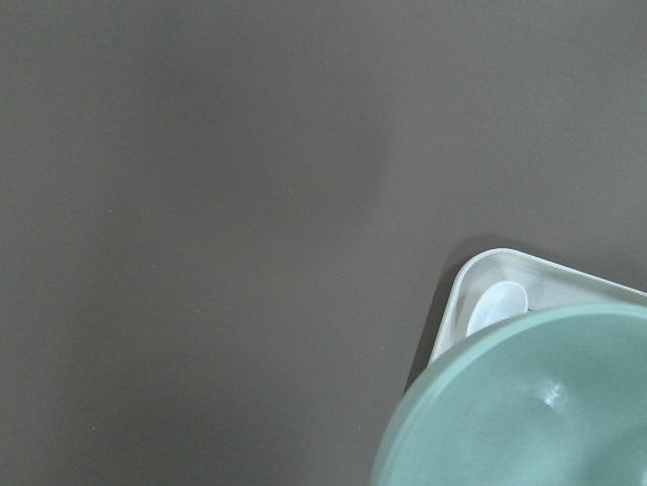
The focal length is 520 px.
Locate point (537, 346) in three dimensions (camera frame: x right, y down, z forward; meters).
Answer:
(0.079, 0.039, 0.192)

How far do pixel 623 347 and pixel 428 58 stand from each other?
24.4 cm

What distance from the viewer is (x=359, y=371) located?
0.367 meters

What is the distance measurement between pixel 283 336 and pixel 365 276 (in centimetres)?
7.0

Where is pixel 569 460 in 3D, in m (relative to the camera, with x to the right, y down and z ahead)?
(0.095, 0.084, 0.198)

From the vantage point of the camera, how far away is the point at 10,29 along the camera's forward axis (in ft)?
1.099

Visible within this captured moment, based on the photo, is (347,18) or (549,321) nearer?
(549,321)

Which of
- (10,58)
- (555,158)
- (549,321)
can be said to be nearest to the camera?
(549,321)

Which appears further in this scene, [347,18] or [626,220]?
[626,220]

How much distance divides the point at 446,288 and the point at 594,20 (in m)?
0.219

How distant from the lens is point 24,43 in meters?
0.336

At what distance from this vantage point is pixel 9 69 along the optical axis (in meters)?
0.336

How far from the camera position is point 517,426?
19.8cm

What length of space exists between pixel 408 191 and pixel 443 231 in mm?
38

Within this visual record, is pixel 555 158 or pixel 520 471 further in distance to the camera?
pixel 555 158

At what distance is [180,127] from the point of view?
348mm

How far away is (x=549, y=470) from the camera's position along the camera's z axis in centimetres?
19.8

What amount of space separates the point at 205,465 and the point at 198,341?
0.086 metres

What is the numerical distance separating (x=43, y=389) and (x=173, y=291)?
0.105 metres

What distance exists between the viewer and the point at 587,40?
0.374 meters

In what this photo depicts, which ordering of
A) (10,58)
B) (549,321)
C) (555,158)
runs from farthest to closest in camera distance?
(555,158) > (10,58) > (549,321)

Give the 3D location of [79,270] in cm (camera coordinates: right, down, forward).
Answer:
(-15.9, 1.8, 34.5)

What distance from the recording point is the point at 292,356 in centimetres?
36.1
